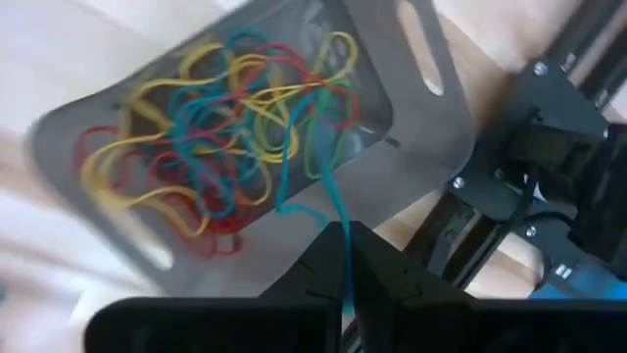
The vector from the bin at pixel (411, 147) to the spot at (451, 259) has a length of 12.2 cm.
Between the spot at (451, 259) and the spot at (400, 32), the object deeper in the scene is the spot at (451, 259).
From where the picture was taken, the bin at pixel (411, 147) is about 27.0 cm away.
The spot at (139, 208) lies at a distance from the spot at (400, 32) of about 23.4 cm.
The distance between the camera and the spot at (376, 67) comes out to 23.9 cm.
